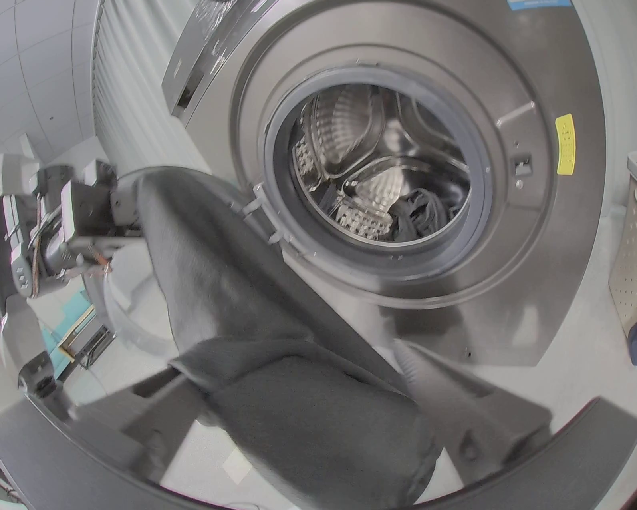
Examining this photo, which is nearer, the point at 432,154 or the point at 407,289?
the point at 407,289

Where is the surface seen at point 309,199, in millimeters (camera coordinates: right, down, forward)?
(-17, -113, 410)

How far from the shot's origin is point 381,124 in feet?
1.348

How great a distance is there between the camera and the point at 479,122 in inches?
5.40

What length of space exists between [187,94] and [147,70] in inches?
52.05

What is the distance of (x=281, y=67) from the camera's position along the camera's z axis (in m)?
0.184

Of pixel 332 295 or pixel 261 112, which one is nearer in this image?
pixel 261 112

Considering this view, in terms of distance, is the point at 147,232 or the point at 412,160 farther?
the point at 412,160

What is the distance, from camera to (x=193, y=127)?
313mm

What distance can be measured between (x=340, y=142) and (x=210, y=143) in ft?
1.124

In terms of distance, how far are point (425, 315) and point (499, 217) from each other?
22.5cm

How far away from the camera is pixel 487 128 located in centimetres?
13.7

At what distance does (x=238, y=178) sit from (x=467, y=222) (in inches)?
14.72

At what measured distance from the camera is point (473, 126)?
141 mm

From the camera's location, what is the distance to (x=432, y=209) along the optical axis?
0.371 metres

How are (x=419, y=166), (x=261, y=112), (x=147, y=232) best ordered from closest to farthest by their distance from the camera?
1. (x=147, y=232)
2. (x=261, y=112)
3. (x=419, y=166)

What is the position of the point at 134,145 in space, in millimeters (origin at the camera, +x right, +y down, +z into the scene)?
(-1838, -1055, 1434)

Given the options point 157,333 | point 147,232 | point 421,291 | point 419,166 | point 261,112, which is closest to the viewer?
point 147,232

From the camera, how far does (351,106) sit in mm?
430

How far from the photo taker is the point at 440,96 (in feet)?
0.451

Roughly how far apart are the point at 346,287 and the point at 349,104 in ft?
1.419

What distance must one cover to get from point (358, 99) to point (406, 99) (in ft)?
0.381

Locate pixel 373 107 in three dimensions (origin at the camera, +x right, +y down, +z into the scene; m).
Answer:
(0.129, -0.332, 0.396)
